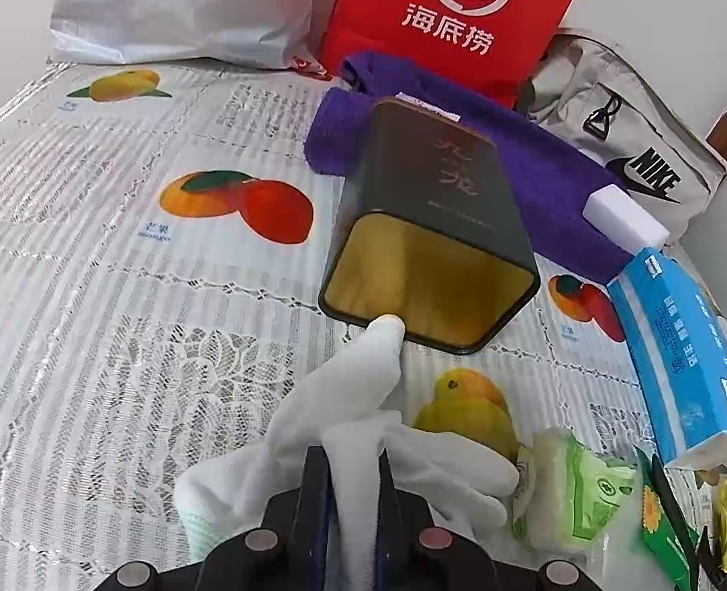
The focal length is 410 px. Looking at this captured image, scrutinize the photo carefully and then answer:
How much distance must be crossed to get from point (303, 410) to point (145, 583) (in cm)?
7.9

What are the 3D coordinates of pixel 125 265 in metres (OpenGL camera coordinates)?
(-0.104, 0.016, -0.160)

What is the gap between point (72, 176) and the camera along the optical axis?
0.605ft

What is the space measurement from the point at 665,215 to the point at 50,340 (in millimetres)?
651

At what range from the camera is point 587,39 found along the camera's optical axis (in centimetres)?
36.3

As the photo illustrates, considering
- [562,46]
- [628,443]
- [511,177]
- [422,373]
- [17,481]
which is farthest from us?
[562,46]

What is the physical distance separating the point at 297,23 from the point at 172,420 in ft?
1.20

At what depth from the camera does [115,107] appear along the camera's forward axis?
239mm

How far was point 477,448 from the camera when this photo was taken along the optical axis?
0.436ft

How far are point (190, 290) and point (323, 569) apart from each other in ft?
0.43

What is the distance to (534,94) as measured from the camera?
429 mm

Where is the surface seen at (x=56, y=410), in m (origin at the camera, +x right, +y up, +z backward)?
(-0.107, -0.036, -0.111)

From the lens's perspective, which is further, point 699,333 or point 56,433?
point 699,333

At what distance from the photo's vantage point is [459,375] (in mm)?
187

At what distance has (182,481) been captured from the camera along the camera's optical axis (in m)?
0.11

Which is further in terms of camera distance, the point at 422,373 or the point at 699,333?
the point at 699,333

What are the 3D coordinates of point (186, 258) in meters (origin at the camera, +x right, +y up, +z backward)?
(-0.080, 0.019, -0.175)

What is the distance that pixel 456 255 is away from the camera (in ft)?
0.49

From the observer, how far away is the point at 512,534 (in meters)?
0.14

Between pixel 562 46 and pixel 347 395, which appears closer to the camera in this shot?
pixel 347 395

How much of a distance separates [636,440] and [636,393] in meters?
0.04

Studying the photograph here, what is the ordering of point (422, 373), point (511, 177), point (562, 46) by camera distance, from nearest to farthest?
1. point (422, 373)
2. point (511, 177)
3. point (562, 46)

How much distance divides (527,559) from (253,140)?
0.28 m
